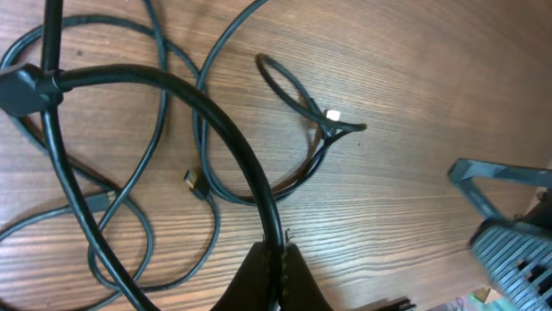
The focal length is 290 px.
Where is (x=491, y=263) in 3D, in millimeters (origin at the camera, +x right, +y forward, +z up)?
(89, 118, -44)

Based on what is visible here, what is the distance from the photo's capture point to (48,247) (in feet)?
0.752

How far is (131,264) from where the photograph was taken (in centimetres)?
26.7

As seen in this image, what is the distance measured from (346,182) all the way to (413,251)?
0.245 meters

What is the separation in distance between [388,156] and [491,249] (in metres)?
0.283

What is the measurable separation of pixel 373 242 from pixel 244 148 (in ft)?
1.349

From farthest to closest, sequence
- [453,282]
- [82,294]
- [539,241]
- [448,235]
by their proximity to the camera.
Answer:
[453,282] > [448,235] > [82,294] > [539,241]

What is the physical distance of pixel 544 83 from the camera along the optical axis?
1.745 feet

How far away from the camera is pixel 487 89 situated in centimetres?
45.1

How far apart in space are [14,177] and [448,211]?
1.950 ft

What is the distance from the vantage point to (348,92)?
32.2 centimetres

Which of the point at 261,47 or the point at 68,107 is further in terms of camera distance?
the point at 261,47

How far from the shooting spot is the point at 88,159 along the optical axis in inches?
8.75

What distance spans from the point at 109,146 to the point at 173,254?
0.405 feet

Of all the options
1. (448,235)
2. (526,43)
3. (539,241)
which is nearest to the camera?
(539,241)

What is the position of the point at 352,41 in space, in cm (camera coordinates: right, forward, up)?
(8.0, 30.2, 11.8)

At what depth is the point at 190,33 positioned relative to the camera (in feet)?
0.747

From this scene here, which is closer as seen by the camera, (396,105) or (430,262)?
(396,105)

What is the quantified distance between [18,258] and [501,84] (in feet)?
2.112

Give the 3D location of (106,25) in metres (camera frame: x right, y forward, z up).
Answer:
(-0.118, 0.201, 0.090)

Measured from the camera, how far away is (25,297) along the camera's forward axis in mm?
234

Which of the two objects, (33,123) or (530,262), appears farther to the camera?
(33,123)

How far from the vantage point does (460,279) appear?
65.6 centimetres
